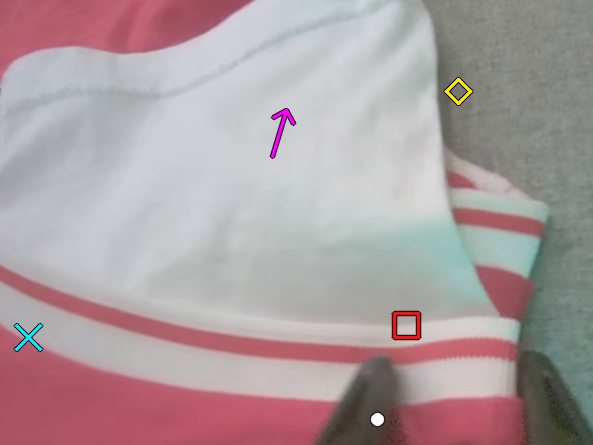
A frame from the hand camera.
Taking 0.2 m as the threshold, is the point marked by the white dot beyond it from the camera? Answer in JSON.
{"result": false}
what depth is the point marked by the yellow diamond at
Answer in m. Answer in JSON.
{"result_m": 0.142}
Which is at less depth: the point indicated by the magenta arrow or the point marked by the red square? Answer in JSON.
{"result": "point marked by the red square"}
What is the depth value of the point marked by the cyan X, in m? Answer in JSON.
{"result_m": 0.146}
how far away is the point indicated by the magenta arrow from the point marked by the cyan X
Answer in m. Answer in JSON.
{"result_m": 0.084}
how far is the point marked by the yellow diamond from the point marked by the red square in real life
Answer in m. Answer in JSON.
{"result_m": 0.071}
